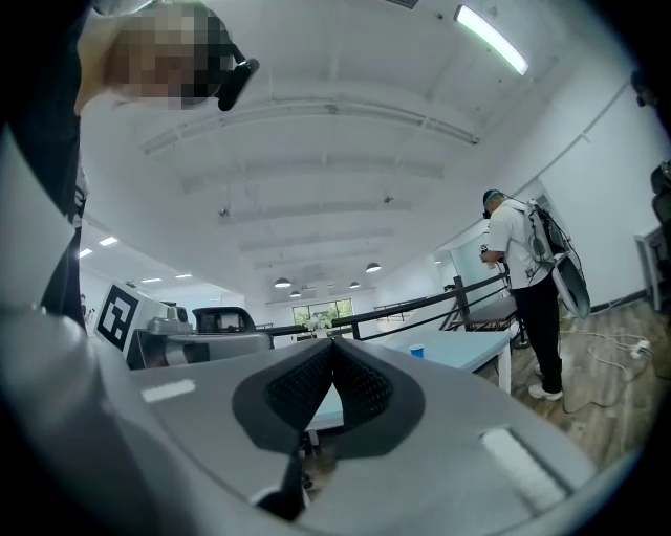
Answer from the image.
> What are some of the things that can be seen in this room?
There are gripper jaws, a table with a blue cup, a black-and-white square marker, a railing, ceiling lights, cables on the floor and people.
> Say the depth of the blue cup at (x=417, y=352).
65 cm
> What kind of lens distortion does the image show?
Wide-angle fisheye distortion with dark corners.
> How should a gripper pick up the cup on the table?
Close gently around its sides and keep it upright so it isn't crushed or tipped.
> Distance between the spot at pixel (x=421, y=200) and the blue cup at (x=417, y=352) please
484 cm
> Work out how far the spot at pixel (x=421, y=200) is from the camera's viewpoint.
433 cm
